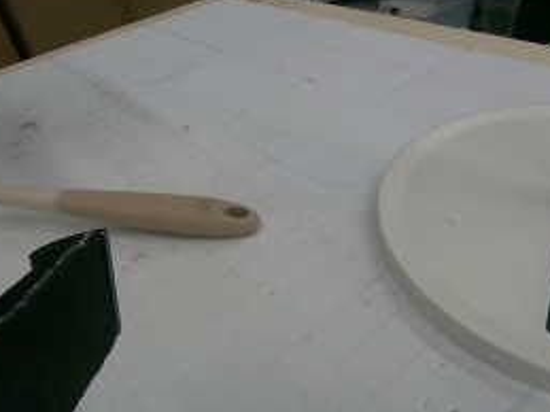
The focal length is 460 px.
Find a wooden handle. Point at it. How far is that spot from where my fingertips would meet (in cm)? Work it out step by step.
Where the fingertips would meet: pixel (318, 262), depth ≈ 11.2 cm
Wooden handle: pixel (194, 215), depth ≈ 24.9 cm
Ahead = object depth − fingertip depth = 24.9 − 11.2 = 13.7 cm
Right of the fingertips ≈ -5.6 cm
Down from the fingertips ≈ -1.5 cm
Distance = √(ahead² + right² + down²) = √(13.7² + (-5.6)² + (-1.5)²) = 14.9 cm
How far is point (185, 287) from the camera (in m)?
0.231
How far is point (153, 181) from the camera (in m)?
0.310
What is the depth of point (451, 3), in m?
2.476
